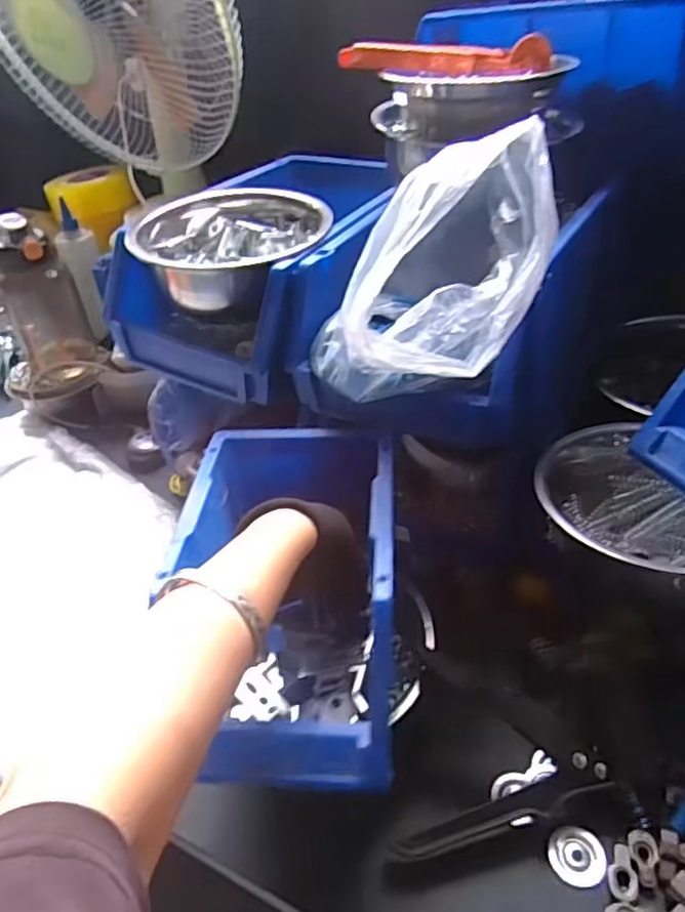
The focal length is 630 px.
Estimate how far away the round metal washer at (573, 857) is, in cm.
42.5
